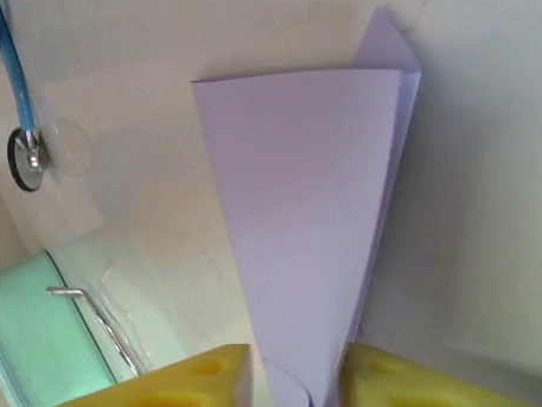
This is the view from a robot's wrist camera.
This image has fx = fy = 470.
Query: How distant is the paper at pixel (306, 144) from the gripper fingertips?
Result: It measures 5.0 centimetres.
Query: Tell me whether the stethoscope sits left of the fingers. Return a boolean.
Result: True
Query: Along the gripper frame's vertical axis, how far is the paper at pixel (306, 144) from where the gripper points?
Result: It's 3.4 centimetres up in the gripper's frame.
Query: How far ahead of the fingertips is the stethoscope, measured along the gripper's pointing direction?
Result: 23.0 centimetres or so.
